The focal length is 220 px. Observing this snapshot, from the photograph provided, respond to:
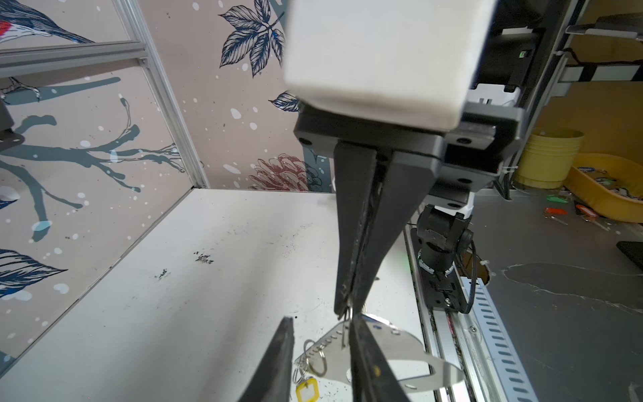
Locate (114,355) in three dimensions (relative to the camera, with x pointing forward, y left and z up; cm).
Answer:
(39.9, 36.4, -26.4)

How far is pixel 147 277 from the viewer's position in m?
0.53

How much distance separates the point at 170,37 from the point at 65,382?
734mm

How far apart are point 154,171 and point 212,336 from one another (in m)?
0.54

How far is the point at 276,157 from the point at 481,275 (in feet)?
2.08

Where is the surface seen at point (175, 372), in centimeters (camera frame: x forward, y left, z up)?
(37.2, 23.7, -27.1)

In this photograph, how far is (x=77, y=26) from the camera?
506 millimetres

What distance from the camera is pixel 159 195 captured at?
727mm

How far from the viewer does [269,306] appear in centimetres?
45.0

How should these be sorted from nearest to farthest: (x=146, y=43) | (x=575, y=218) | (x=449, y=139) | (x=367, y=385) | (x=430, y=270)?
(x=367, y=385) → (x=449, y=139) → (x=430, y=270) → (x=575, y=218) → (x=146, y=43)

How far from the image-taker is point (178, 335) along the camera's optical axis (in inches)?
16.46

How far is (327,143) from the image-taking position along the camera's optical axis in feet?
0.38

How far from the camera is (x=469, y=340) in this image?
0.38 m

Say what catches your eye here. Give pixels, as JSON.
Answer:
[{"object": "keyring", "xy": [315, 359]}, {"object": "yellow tag", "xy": [308, 389]}]

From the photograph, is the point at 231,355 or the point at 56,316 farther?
the point at 56,316

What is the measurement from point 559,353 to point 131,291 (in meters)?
0.81

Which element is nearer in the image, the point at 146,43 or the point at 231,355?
the point at 231,355

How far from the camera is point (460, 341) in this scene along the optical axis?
1.240ft
